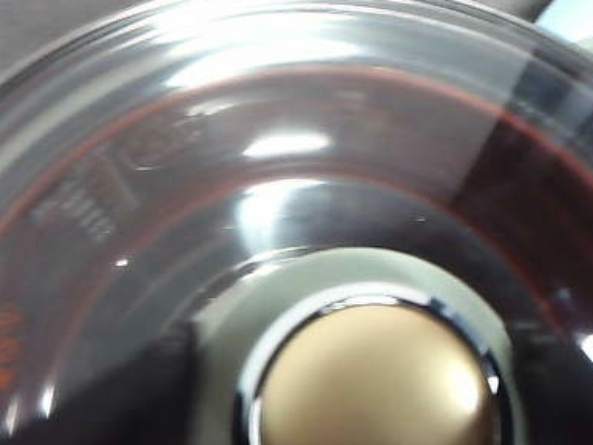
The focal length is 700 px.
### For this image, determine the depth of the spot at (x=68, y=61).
Somewhere near 189 mm.

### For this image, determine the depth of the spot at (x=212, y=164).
Somewhere near 203 mm.

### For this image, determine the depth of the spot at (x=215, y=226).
Somewhere near 207 mm.

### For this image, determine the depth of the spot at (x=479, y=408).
Somewhere near 110 mm.

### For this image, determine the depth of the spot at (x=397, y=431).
Somewhere near 109 mm.

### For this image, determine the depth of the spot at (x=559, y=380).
Somewhere near 106 mm.

